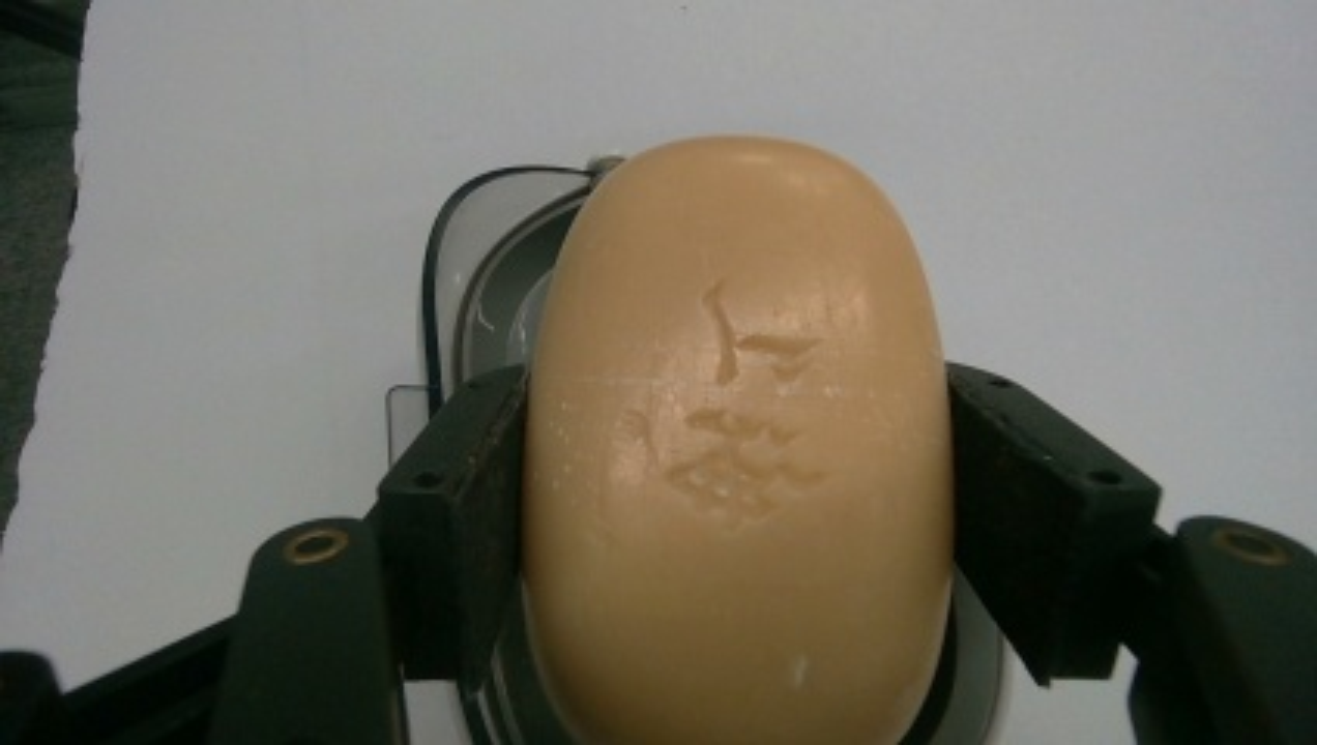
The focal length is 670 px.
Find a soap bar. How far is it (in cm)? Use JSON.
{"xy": [737, 485], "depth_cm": 7.6}
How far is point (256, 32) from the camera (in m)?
0.222
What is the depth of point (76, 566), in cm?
14.9
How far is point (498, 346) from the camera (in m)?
0.128
